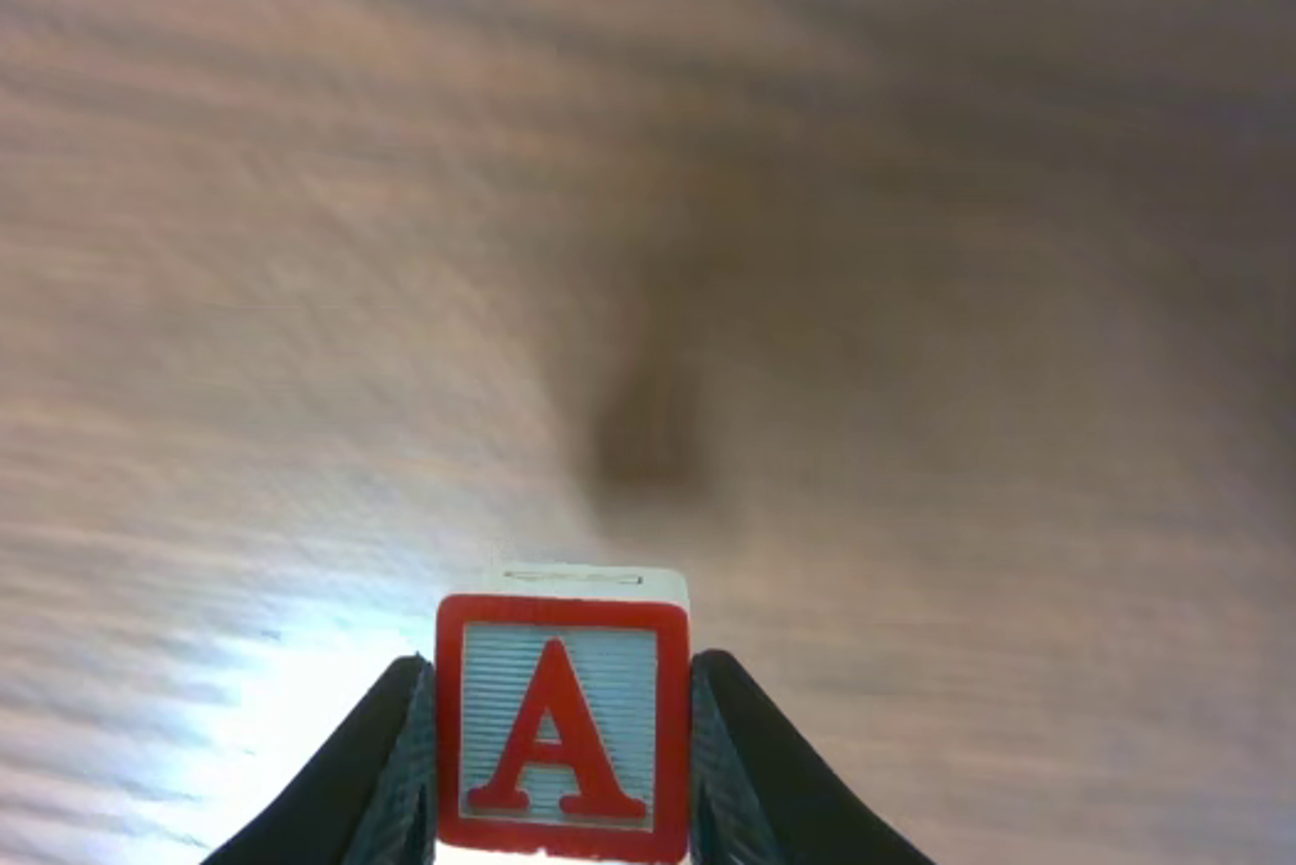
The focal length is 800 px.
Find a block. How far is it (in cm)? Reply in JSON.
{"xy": [565, 641], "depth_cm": 8.5}
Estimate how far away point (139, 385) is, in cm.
16.1
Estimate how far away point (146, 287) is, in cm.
16.0
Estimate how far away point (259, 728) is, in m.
0.164
